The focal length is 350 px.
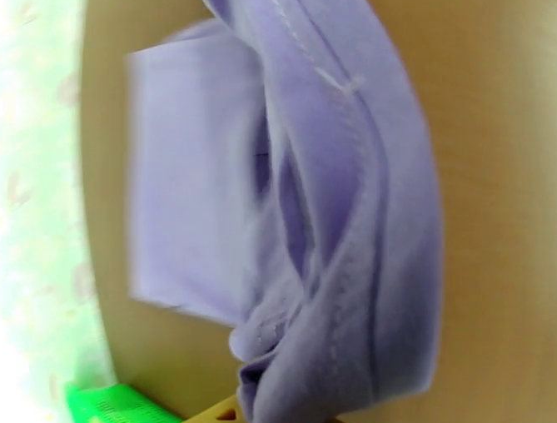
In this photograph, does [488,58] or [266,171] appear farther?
[266,171]

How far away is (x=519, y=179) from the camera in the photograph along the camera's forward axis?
0.148 metres

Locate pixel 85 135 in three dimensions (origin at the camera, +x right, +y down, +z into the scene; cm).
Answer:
(-27.9, -11.5, 44.5)

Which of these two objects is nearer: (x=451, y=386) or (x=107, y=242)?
(x=451, y=386)

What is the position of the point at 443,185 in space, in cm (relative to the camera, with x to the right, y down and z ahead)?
(9.0, -1.5, 17.6)

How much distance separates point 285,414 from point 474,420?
18.3 cm

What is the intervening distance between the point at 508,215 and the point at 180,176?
0.262 metres

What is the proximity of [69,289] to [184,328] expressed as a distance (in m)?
0.269

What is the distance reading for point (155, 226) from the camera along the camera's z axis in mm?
343

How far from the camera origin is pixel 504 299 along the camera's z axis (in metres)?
0.157

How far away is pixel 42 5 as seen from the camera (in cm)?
42.2

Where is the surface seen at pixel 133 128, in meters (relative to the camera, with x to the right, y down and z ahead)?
(-0.158, -0.093, 0.355)

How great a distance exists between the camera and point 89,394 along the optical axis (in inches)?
14.40

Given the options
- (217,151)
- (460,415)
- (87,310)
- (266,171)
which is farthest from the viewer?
(87,310)

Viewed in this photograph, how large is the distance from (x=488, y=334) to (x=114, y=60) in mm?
471

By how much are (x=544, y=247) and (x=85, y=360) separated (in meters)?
0.604

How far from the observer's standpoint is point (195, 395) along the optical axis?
341mm

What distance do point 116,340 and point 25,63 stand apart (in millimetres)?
472

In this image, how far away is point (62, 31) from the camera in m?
0.462

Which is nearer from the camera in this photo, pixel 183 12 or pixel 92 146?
pixel 183 12

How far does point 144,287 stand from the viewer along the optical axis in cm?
37.2

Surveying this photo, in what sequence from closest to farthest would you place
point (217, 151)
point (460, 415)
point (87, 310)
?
point (460, 415) < point (217, 151) < point (87, 310)

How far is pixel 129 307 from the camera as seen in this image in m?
0.405
